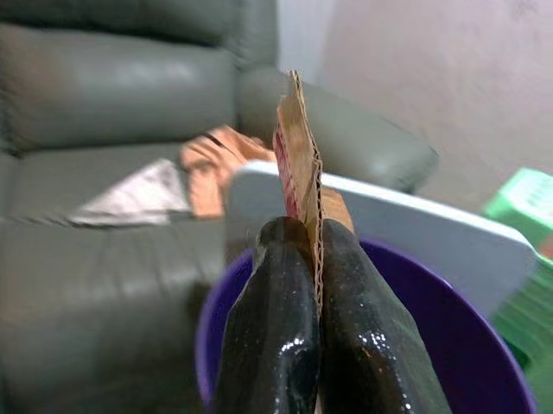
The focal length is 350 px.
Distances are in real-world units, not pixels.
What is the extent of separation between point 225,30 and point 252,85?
15.4 centimetres

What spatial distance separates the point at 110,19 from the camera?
81.8 cm

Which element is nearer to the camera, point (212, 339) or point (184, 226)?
point (212, 339)

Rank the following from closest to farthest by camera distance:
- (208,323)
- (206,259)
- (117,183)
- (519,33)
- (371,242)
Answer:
(208,323) → (371,242) → (206,259) → (117,183) → (519,33)

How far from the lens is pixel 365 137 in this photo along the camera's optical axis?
780 millimetres

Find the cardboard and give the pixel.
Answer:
[298, 146]

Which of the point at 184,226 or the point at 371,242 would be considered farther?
the point at 184,226

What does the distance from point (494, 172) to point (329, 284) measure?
102.3 centimetres

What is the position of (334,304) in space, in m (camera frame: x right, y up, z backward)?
(0.010, -0.017, -0.062)

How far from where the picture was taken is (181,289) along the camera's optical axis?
49.5 cm

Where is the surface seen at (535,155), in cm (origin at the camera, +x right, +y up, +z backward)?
(61.3, 12.7, -83.6)

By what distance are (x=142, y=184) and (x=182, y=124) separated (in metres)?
0.241

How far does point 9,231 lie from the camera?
1.674 feet

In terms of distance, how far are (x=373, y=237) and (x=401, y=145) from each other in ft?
1.359

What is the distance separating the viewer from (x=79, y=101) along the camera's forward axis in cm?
81.3

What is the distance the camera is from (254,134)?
90.1 centimetres

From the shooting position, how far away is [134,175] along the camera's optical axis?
72.6 centimetres

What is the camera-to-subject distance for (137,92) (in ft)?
2.699
